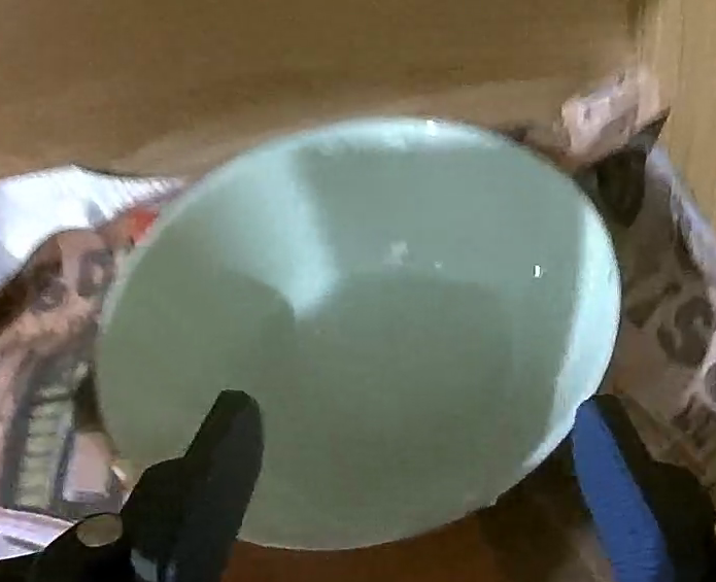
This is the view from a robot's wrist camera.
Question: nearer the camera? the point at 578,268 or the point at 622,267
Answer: The point at 578,268 is closer to the camera.

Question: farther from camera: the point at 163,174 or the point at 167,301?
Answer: The point at 163,174, I'd say.

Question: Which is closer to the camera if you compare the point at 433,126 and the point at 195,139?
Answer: The point at 433,126 is closer to the camera.

